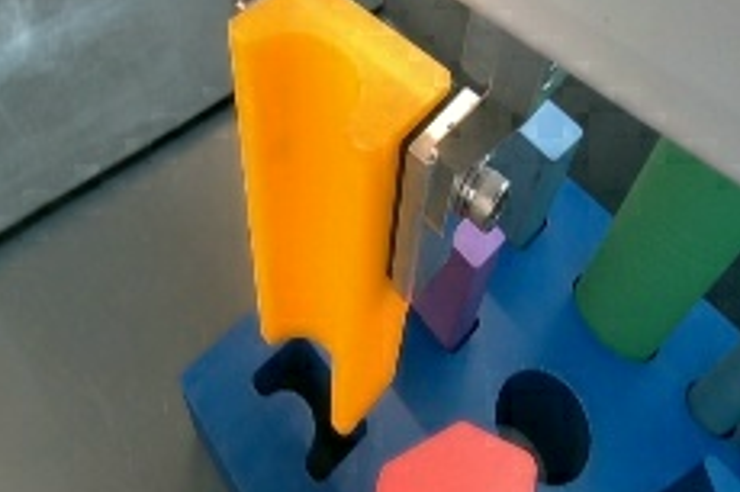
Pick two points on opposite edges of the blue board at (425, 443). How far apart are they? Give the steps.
Actual size ≈ 23.6 cm
Edges: (207, 443), (728, 443)
Size in pixels = 728 - 207 = 521 px
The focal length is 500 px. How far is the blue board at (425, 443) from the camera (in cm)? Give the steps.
Depth = focal length · actual size / size in pixels = 500 · 23.6 / 521 = 22.6 cm
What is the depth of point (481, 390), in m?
0.24
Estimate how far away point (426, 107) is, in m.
0.11
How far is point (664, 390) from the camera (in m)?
0.24
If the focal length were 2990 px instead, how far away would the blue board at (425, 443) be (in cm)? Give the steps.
Depth = focal length · actual size / size in pixels = 2990 · 23.6 / 521 = 135.4 cm
